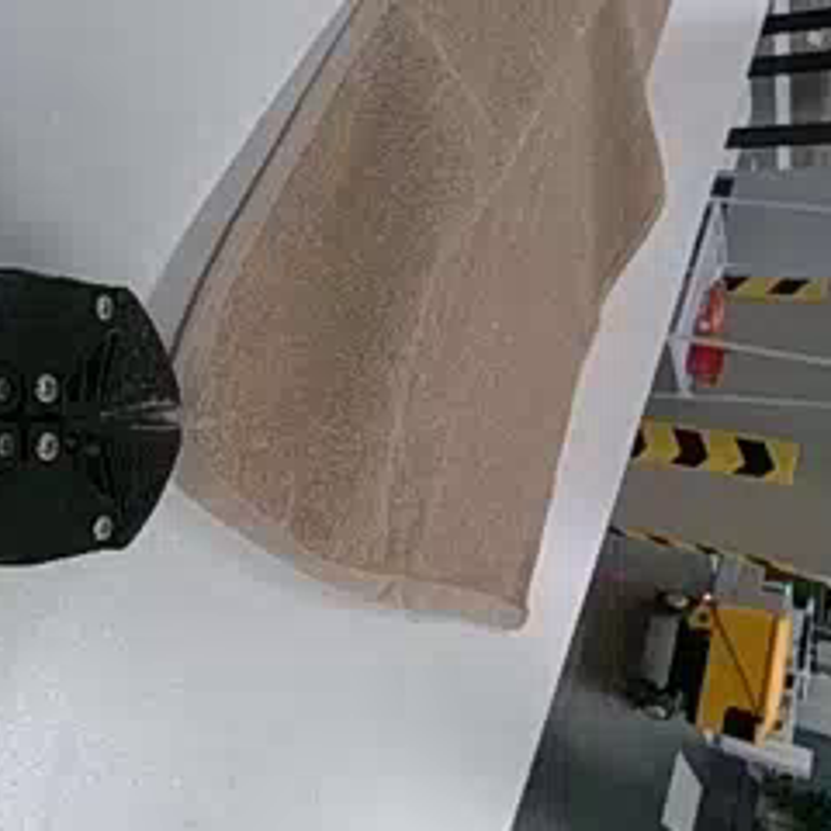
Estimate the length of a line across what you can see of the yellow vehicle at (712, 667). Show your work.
True span ≈ 71.7 cm
Endpoints: (699, 726), (727, 605)
Span in the image = √((727 - 699)² + (726 - 605)²) = 124 px
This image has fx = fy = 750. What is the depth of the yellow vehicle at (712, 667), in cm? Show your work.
Distance = focal length × true span / span in the image = 750 × 71.7 / 124 = 433.7 cm
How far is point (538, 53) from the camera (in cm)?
40.3
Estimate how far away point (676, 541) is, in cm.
289.3
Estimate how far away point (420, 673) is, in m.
0.378
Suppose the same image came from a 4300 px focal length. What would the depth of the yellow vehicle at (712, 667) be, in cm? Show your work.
Distance = focal length × true span / span in the image = 4300 × 71.7 / 124 = 2486.4 cm
